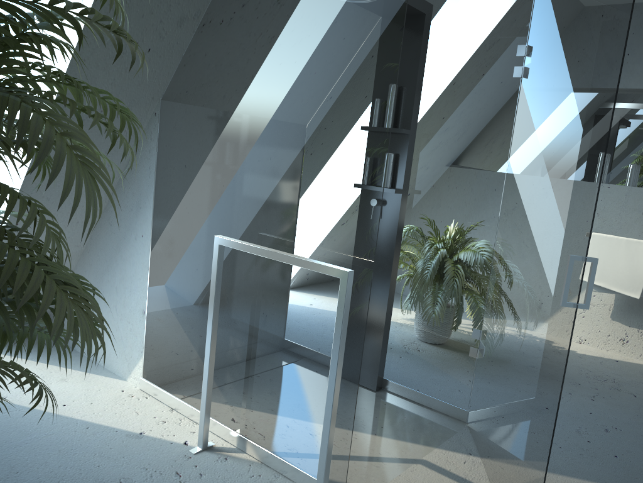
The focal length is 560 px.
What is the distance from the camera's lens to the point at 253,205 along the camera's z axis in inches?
83.9

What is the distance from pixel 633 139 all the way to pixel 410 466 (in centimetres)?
313

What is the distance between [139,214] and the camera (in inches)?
103

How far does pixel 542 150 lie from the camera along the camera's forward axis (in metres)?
2.05

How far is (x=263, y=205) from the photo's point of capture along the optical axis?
2099 millimetres

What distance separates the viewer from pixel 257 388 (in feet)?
7.12

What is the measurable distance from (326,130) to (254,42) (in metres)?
0.50

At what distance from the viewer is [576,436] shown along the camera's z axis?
106 inches

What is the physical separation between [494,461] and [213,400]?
1.16 meters

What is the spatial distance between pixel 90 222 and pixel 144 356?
74 cm

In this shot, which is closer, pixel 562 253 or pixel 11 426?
pixel 562 253

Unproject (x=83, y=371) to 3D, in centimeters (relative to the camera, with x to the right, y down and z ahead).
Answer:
(-120, 65, 281)

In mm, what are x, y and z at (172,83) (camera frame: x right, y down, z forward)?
(-642, -680, 2409)

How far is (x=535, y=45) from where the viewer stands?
7.56ft

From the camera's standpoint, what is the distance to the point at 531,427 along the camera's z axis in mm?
1828

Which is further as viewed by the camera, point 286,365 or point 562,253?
point 286,365

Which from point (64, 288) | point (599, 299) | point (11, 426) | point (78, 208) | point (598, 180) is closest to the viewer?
point (64, 288)

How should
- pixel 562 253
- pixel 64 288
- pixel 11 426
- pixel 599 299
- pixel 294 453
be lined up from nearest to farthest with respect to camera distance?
1. pixel 64 288
2. pixel 562 253
3. pixel 294 453
4. pixel 11 426
5. pixel 599 299

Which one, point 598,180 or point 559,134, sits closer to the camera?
point 598,180

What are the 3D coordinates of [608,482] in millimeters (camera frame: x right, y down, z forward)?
(1191, 998, 2314)

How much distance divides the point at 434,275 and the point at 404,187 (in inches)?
18.4

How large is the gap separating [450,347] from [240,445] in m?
1.13

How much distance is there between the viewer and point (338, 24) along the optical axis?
1839 millimetres
